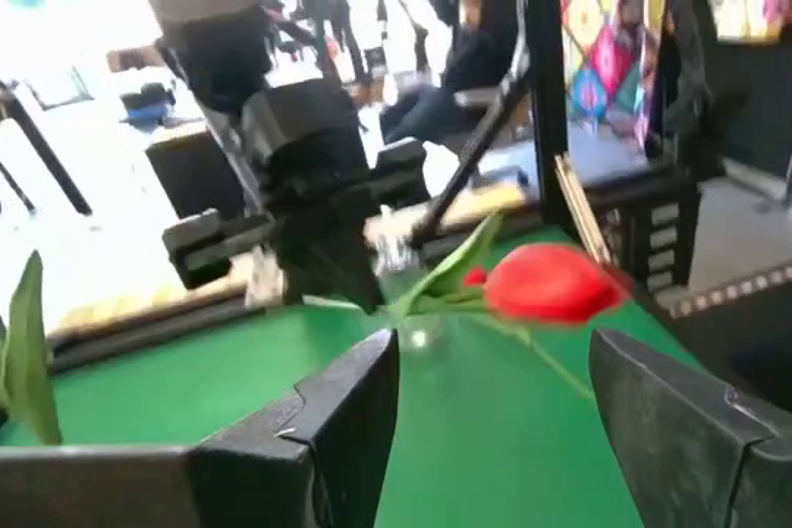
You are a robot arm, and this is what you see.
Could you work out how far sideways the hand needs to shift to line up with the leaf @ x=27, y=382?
left: 209 millimetres

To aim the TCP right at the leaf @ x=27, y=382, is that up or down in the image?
down

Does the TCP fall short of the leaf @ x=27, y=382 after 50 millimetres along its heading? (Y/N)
Y

